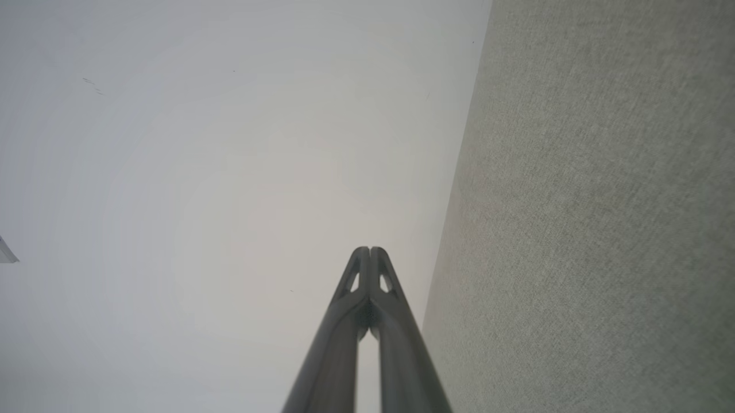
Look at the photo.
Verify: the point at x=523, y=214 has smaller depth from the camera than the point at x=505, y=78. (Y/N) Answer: Y.
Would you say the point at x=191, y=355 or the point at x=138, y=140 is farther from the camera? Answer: The point at x=191, y=355.
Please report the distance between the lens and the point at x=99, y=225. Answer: 59.3 centimetres.
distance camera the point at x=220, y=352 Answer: 78.1 centimetres.
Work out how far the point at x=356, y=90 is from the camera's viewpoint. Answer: 50.4 centimetres.
